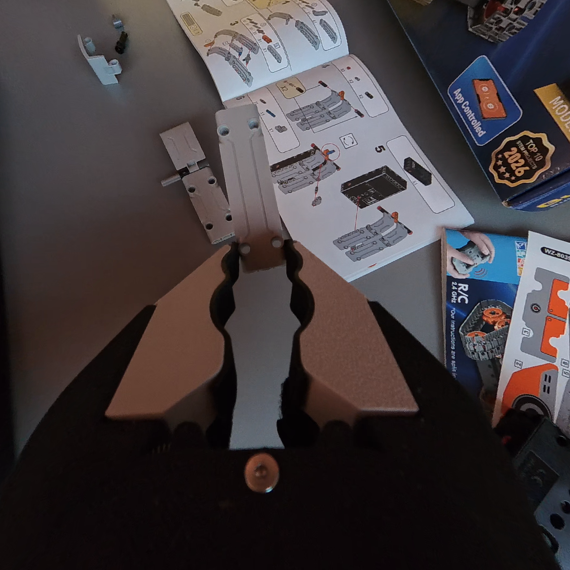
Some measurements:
**Estimate depth: the spot at pixel (222, 53). Use mm.**
about 235 mm

**How much more distant from the viewpoint is the spot at pixel (106, 44) than the spot at pixel (105, 422)? Use mm.**
about 198 mm

**In this image, which is closer: the spot at pixel (248, 217) or the spot at pixel (527, 396)?**
the spot at pixel (248, 217)

**Looking at this photo, what's the depth of the spot at pixel (11, 490)? Use mm.**
about 50 mm

**Tell me how far into the scene the spot at pixel (107, 146) sits, measured from the camera. Use mm.**
about 230 mm

